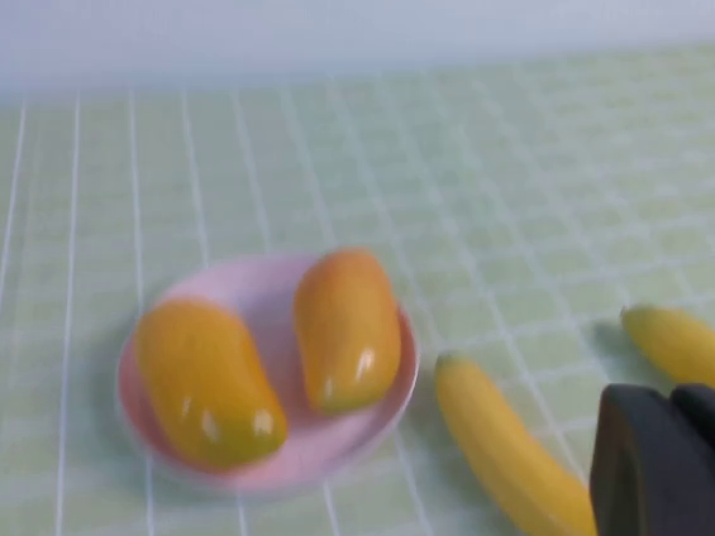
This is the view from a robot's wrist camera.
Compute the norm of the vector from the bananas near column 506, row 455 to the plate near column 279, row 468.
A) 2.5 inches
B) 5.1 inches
B
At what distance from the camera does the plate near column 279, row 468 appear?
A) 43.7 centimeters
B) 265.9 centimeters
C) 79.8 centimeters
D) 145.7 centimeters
A
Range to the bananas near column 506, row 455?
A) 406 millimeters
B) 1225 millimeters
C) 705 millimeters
A
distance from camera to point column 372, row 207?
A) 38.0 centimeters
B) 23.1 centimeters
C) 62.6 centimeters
C
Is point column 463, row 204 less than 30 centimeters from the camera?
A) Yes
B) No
B
